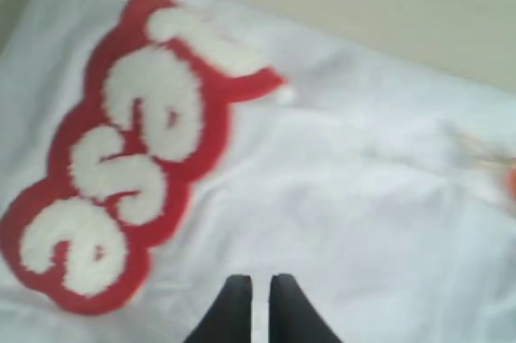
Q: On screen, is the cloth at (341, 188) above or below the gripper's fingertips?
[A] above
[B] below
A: [A] above
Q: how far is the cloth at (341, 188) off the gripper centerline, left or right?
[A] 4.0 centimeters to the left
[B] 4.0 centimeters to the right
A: [B] 4.0 centimeters to the right
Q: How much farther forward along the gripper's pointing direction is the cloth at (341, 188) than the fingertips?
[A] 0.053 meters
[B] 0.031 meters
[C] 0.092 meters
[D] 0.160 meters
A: [C] 0.092 meters
